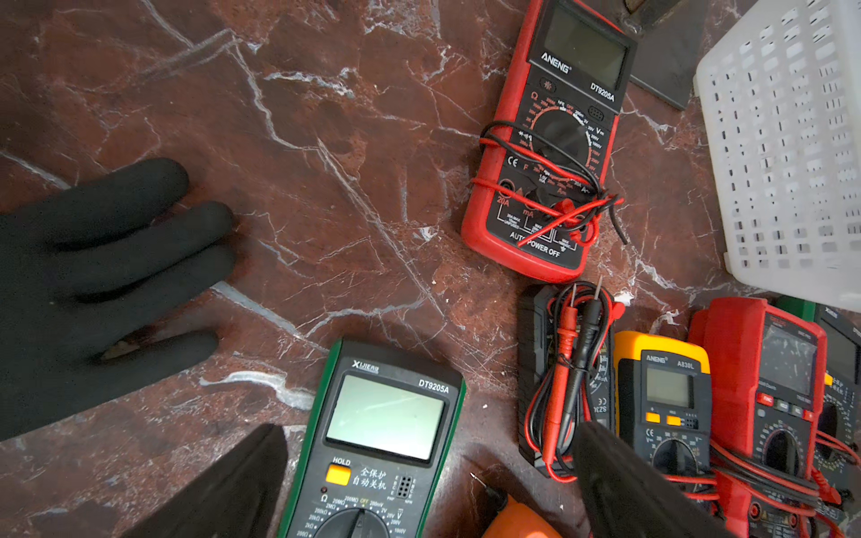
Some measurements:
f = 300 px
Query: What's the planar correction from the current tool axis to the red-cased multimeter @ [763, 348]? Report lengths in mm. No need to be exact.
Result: right 246 and down 61
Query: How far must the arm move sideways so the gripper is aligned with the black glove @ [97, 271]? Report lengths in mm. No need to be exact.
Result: left 161
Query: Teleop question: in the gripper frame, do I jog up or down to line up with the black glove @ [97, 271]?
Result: up
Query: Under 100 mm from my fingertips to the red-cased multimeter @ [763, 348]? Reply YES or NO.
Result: NO
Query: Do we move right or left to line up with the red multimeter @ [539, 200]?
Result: right
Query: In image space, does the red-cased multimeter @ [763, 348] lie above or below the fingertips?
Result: above
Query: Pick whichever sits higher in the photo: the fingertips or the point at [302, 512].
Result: the fingertips
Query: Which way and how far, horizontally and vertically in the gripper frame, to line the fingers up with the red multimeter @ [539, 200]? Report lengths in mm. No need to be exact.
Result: right 67 and up 40
